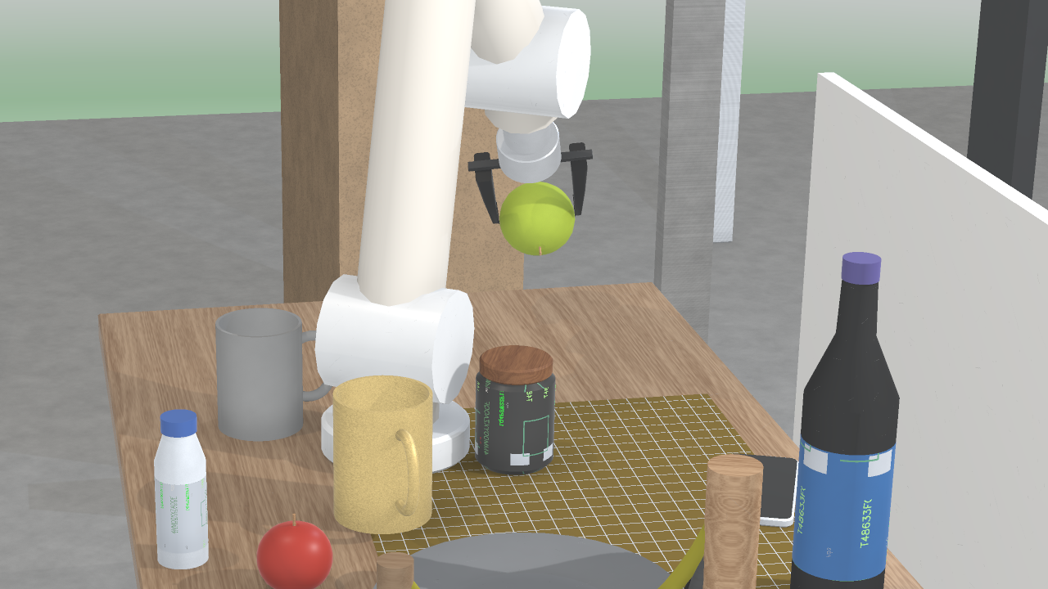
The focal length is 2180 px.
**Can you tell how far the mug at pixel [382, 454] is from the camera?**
Around 1.88 m

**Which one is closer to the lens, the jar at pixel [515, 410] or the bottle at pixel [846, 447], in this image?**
The bottle

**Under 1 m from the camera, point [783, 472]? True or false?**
False

